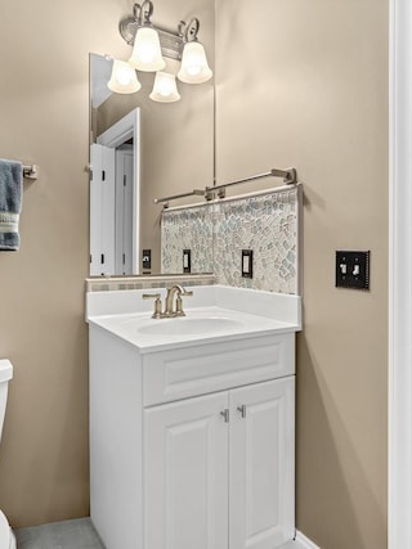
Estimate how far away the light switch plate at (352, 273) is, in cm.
137.1
